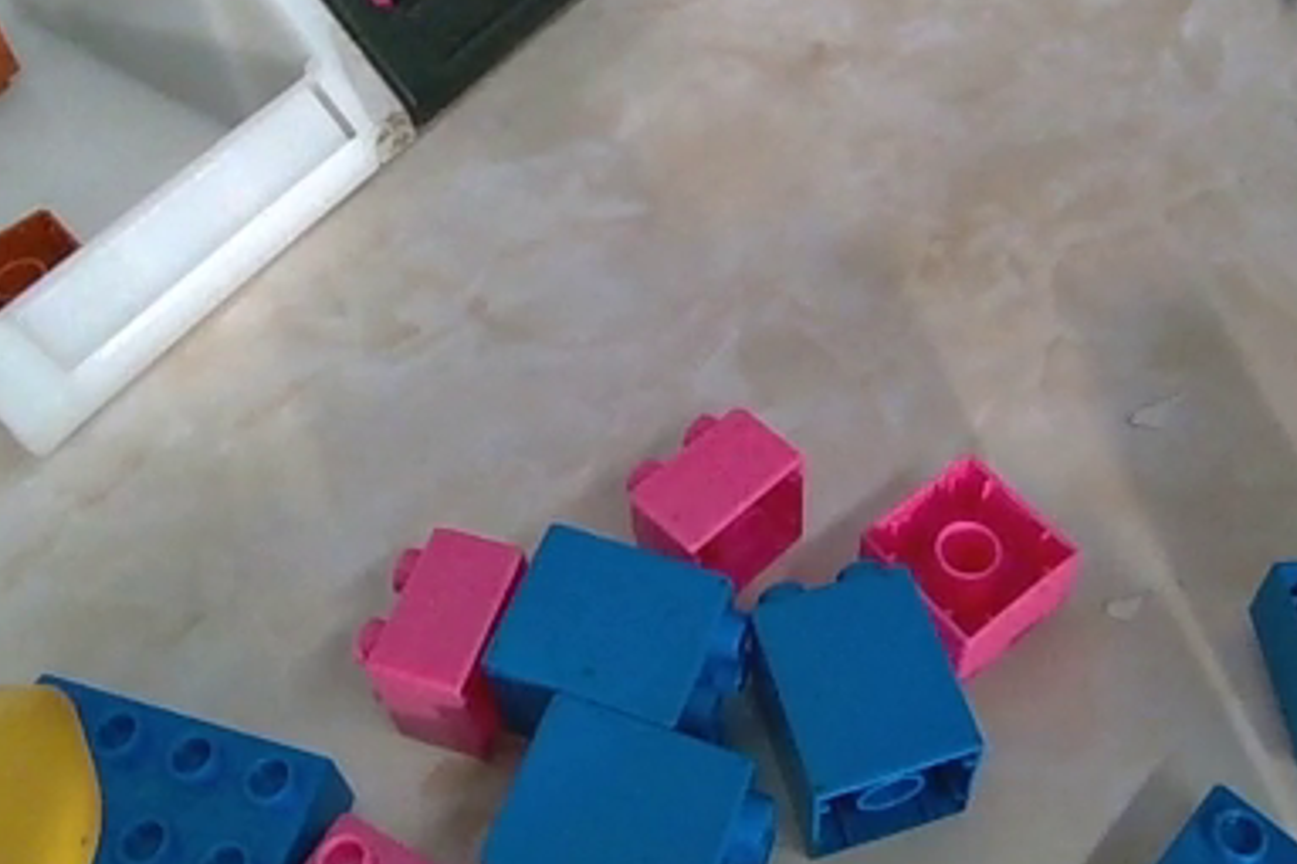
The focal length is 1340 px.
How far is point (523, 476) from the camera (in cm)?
30.8
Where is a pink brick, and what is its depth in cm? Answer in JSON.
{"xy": [980, 550], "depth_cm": 27.2}
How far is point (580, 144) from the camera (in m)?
0.382
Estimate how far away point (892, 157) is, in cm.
37.6
